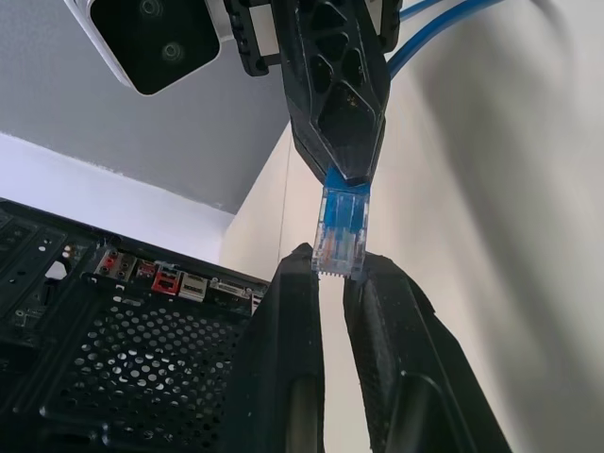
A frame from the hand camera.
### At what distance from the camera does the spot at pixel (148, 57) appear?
13.3 centimeters

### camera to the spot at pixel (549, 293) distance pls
14.3 centimeters

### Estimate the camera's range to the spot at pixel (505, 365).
14.9 centimeters

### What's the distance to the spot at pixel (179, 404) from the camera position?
22.3 centimeters

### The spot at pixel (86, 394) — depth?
20.4 centimeters

